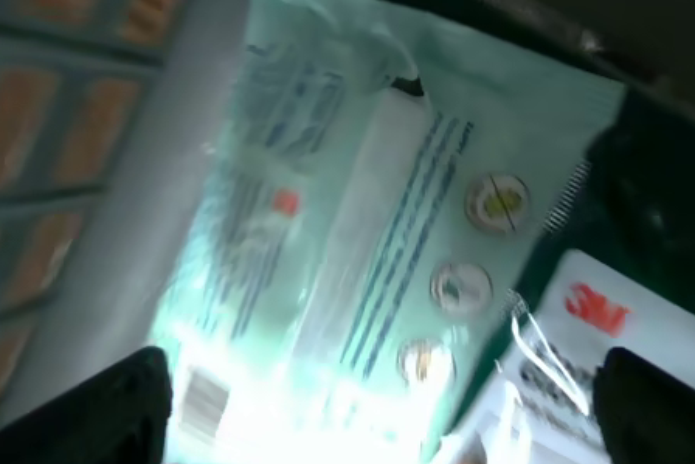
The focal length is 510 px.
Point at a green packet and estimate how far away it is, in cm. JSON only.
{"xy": [410, 131], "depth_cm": 11.9}
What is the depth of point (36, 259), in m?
0.119
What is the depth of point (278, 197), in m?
0.129
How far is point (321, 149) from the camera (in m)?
0.125
